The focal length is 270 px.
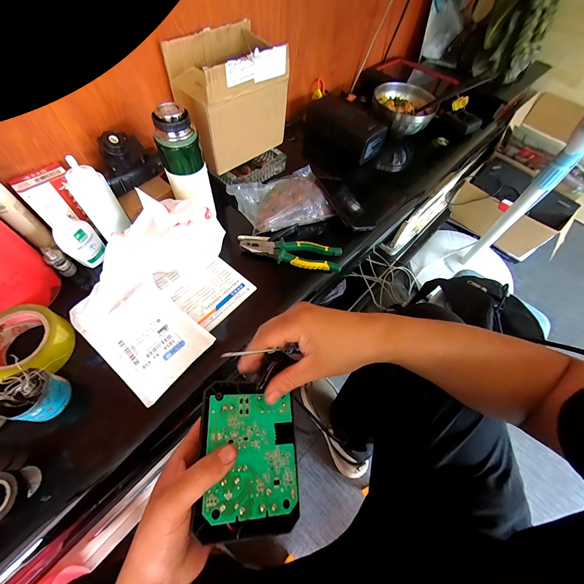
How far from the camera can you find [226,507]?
9.07 inches

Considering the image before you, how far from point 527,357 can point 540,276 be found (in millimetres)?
1049

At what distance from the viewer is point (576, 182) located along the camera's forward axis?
903 mm

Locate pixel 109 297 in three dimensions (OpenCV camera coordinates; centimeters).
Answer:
(-29.3, 0.9, 43.3)

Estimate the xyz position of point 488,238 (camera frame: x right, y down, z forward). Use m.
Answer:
(0.717, -0.195, 0.986)

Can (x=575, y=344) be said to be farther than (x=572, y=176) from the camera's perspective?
Yes

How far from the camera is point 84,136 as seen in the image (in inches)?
17.58

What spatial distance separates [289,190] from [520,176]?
0.959 metres

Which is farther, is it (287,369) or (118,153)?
(118,153)

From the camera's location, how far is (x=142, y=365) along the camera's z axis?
396 mm

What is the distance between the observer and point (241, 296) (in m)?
0.474

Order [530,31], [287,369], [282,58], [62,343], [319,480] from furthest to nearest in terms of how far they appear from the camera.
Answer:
[530,31] → [319,480] → [282,58] → [62,343] → [287,369]

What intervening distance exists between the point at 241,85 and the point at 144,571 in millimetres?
632

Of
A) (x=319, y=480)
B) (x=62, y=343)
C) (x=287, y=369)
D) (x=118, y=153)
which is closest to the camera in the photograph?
(x=287, y=369)

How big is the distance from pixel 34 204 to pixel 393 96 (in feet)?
2.899

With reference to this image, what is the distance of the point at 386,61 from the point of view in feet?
3.272

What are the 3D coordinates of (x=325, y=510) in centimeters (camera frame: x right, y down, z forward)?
(8.0, 52.9, 65.4)

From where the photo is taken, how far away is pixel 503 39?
830mm

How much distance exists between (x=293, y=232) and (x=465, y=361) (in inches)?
14.95

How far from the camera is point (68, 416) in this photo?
15.80 inches

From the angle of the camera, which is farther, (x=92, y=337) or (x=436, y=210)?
(x=436, y=210)

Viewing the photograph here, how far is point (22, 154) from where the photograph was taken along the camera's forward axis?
0.401 meters

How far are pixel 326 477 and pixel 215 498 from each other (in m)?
0.559
